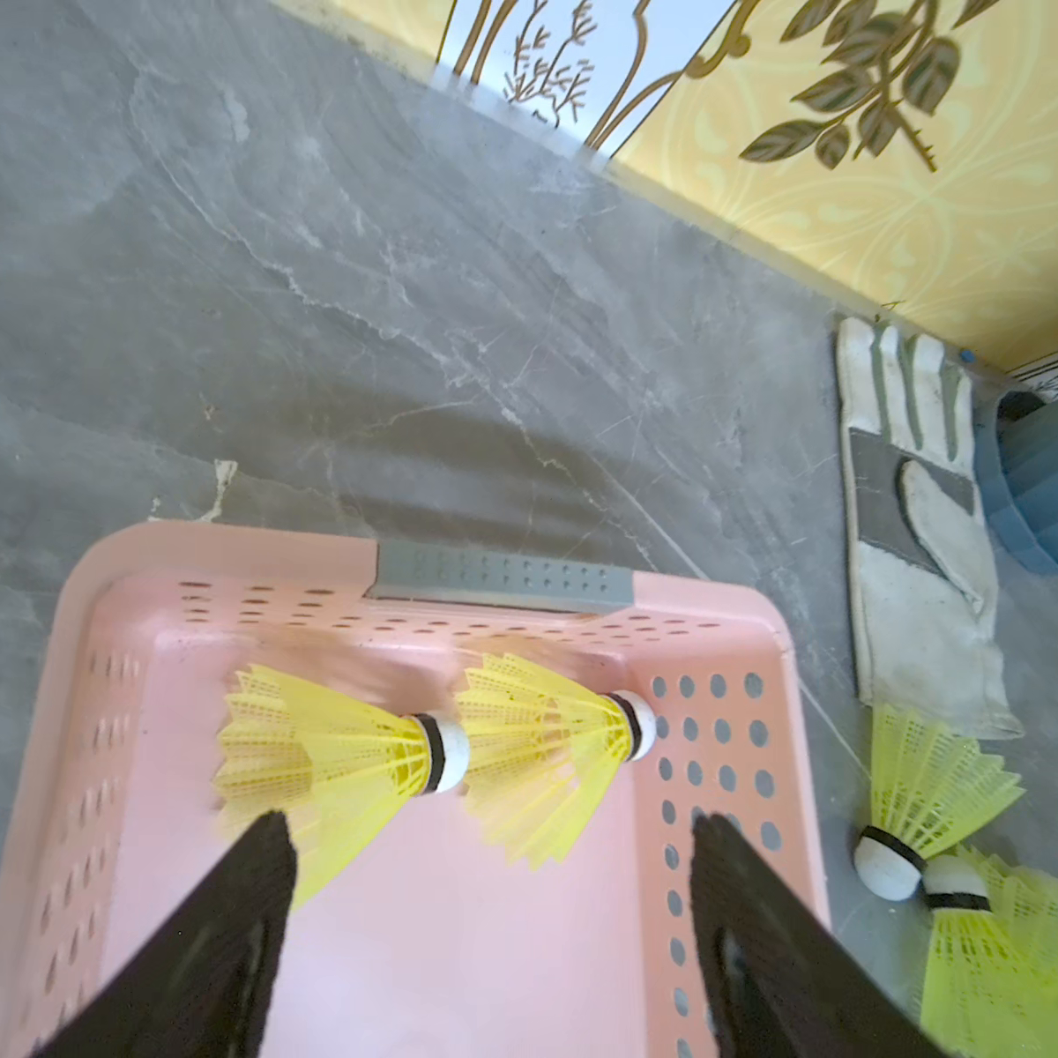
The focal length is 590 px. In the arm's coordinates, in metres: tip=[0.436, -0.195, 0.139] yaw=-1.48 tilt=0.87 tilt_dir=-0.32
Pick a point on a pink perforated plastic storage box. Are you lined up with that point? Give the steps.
Pink perforated plastic storage box: at (450, 953)
Spot straight below the gripper: (344, 785)
Gap right in the image ≈ 0.047 m
Gap up in the image ≈ -0.056 m
Image right, in the arm's axes = (cos(yaw), sin(yaw)) = (cos(-1.48), sin(-1.48)) = (0.091, -0.996)
Image up, in the arm's axes = (-sin(yaw), cos(yaw)) = (0.996, 0.091)
Move = gap right × image right + gap up × image up = 0.047 × (0.091, -0.996) + (-0.056) × (0.996, 0.091) = (-0.051, -0.052) m
New position = tip + move = (0.436, -0.195) + (-0.051, -0.052) = (0.385, -0.247) m
Distance to move = √((-0.051)² + (-0.052)²) = 0.073 m
Lined up (within 0.02 m)? 0.073 ≥ 0.02, so no
